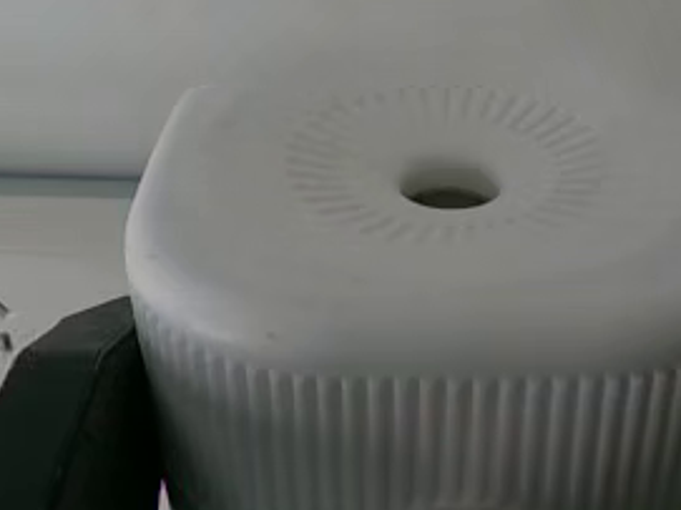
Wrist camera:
From the lens, the mosquito repellent heater at pixel <461, 307> is about 7.0 cm away.
Looking through the camera, the surface at <332, 151> is about 8.9 cm away.
Measured from the camera, the surface at <385, 486> is 7.5 cm away.
From where the picture was taken, the surface at <659, 375> is about 7.0 cm away.
